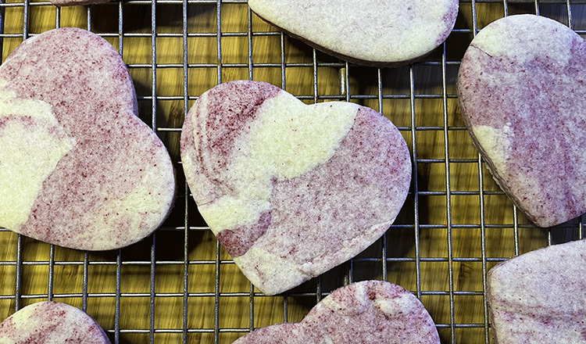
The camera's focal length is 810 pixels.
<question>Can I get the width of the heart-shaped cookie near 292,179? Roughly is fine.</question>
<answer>0.07 metres</answer>
